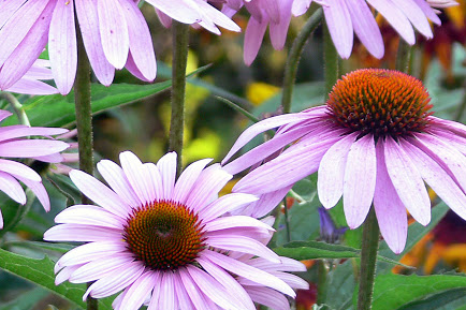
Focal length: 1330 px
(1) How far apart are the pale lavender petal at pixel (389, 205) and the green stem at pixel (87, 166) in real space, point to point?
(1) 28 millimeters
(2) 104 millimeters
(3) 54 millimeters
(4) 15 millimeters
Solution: 2
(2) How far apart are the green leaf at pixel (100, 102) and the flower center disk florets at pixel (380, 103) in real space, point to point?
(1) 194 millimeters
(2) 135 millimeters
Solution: 2
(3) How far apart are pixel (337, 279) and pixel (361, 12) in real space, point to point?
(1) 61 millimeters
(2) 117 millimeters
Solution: 2
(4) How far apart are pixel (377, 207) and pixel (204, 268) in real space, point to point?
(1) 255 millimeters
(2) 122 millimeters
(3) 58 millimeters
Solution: 3
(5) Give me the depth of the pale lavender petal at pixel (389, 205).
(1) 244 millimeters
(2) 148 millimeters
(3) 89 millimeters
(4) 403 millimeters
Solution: 4
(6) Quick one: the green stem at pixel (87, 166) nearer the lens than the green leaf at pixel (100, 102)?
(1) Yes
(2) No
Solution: 1
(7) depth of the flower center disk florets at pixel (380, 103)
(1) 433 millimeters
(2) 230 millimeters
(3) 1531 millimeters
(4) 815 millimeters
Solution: 1
